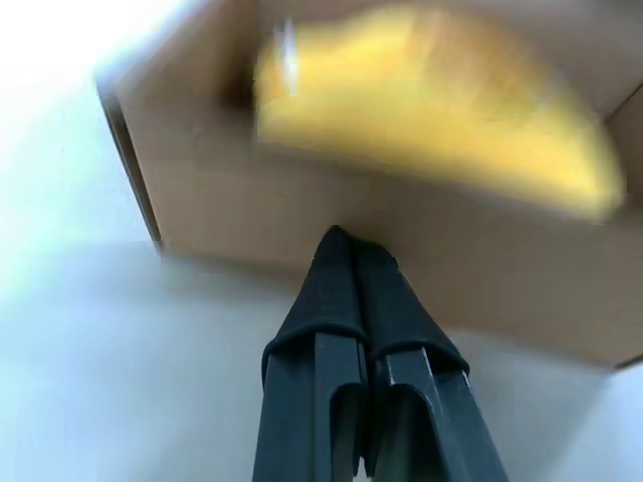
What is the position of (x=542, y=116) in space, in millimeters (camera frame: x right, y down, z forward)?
(73, -42, 131)

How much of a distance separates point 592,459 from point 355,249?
0.092 metres

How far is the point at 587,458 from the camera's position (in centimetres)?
10.7

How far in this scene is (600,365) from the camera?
0.410ft

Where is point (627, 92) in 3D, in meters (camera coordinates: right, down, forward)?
(0.147, -0.072, 0.188)

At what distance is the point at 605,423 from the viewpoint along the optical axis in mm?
112

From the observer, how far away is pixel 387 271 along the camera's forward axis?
7.4 centimetres

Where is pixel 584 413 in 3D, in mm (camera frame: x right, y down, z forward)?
(76, 50, 113)

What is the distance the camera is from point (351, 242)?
8.5cm

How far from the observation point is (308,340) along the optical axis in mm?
60

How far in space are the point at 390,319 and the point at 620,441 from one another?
9.7cm

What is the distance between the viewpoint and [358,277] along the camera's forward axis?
0.073 m

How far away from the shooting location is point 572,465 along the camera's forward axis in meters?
0.106

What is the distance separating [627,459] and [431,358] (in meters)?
0.094

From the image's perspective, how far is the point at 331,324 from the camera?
6.1cm
